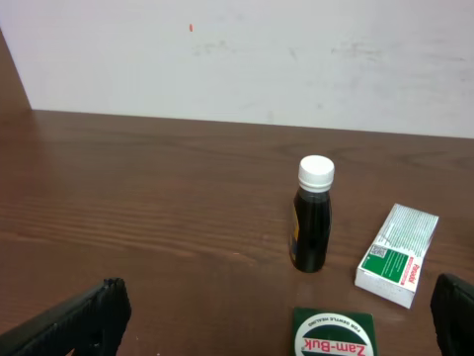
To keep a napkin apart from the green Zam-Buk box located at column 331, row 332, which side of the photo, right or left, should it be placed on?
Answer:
left
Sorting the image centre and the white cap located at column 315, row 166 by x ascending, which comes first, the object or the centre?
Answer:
the centre
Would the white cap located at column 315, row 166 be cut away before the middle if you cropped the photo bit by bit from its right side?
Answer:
yes
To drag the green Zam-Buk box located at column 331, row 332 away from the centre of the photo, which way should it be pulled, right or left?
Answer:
right
